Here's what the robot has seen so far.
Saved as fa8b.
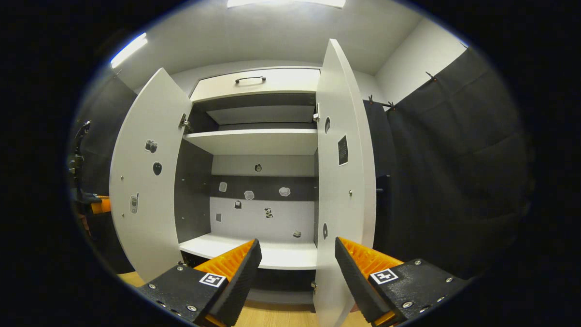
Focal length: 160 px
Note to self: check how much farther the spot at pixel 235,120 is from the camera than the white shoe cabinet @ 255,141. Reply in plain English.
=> The spot at pixel 235,120 is farther from the camera than the white shoe cabinet @ 255,141 by 16.6 cm.
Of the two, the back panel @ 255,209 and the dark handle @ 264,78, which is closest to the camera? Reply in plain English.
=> Comparing the back panel @ 255,209 and the dark handle @ 264,78, the smaller distance from the camera belongs to the dark handle.
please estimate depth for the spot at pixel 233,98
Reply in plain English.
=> The spot at pixel 233,98 has a depth from the camera of 49.8 cm.
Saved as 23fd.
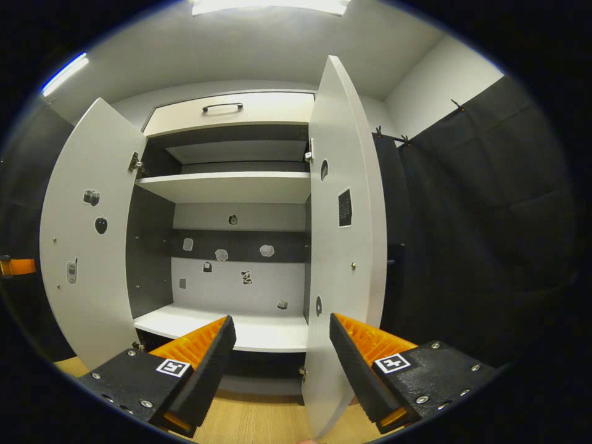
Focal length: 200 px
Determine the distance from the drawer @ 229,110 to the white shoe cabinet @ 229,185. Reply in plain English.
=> A straight line from the drawer @ 229,110 to the white shoe cabinet @ 229,185 would be 26.1 cm long.
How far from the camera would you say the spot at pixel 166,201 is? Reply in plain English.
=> The estimated depth of the spot at pixel 166,201 from the camera is 54.8 cm.
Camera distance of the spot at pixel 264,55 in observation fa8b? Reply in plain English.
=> Relative to the camera, the spot at pixel 264,55 in observation fa8b sits at a depth of 167.1 cm.
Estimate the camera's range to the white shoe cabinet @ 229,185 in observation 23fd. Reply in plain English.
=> The photo places the white shoe cabinet @ 229,185 in observation 23fd at a depth of 46.5 cm.
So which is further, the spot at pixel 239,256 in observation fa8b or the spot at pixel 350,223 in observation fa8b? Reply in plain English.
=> Out of the spot at pixel 239,256 in observation fa8b and the spot at pixel 350,223 in observation fa8b, the one further from the camera is the spot at pixel 350,223 in observation fa8b.
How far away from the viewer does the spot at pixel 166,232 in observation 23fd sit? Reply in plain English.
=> Looking through the camera, the spot at pixel 166,232 in observation 23fd is about 54.3 cm away.
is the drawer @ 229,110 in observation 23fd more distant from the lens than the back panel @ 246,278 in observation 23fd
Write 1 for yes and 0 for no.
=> 0
